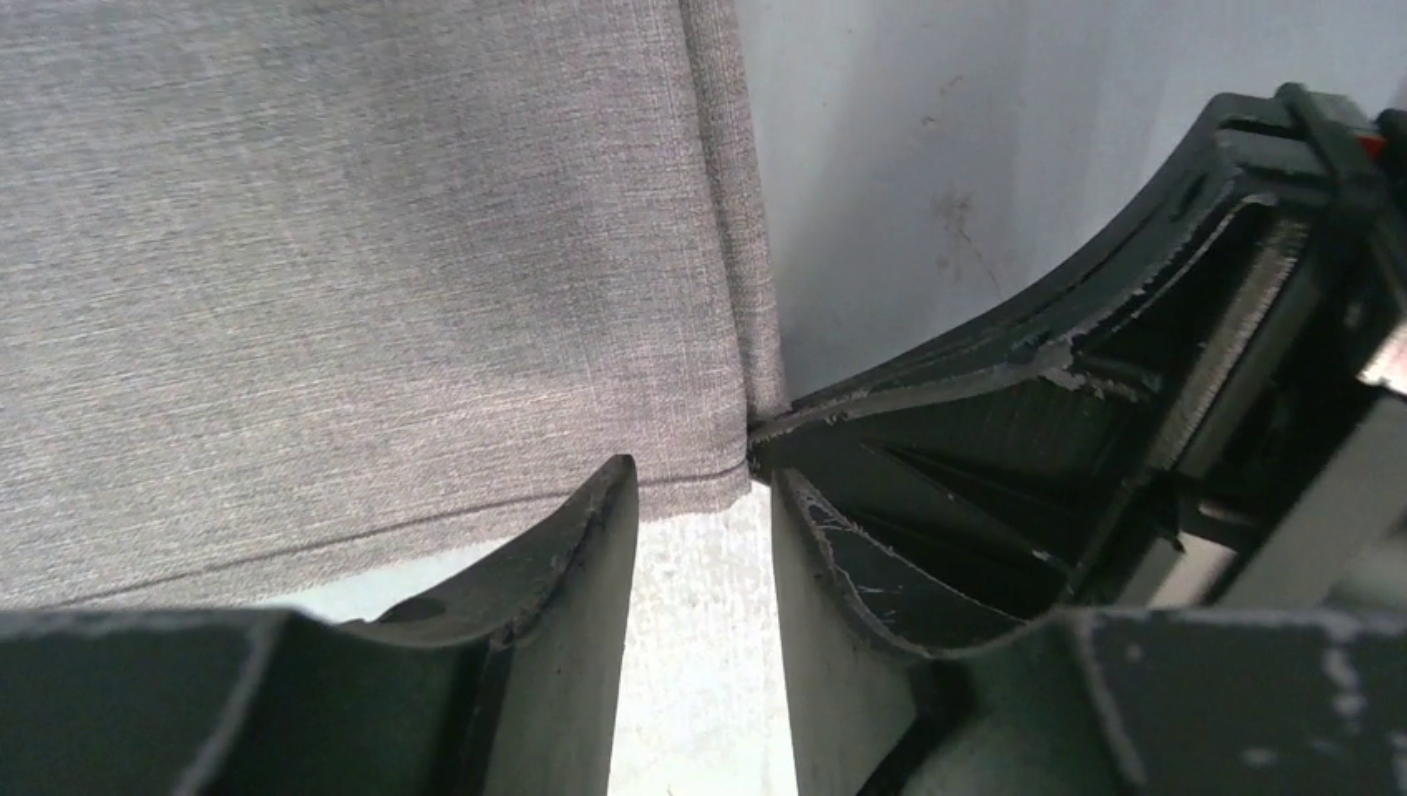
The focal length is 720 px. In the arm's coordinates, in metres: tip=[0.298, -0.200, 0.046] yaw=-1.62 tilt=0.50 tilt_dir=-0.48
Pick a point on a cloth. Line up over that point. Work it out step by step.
Cloth: pixel (384, 241)
Going straight down, the gripper lands at: (672, 419)
Gap right in the image ≈ -0.060 m
Gap up in the image ≈ 0.047 m
Image right, in the arm's axes = (cos(yaw), sin(yaw)) = (cos(-1.62), sin(-1.62)) = (-0.049, -0.999)
Image up, in the arm's axes = (-sin(yaw), cos(yaw)) = (0.999, -0.049)
Move = gap right * image right + gap up * image up = -0.060 * (-0.049, -0.999) + 0.047 * (0.999, -0.049) = (0.050, 0.058) m
New position = tip + move = (0.298, -0.200) + (0.050, 0.058) = (0.348, -0.142) m
Distance to move = sqrt(0.050^2 + 0.058^2) = 0.077 m
Lined up to begin with (within 0.02 m)? 0.077 >= 0.02, so no
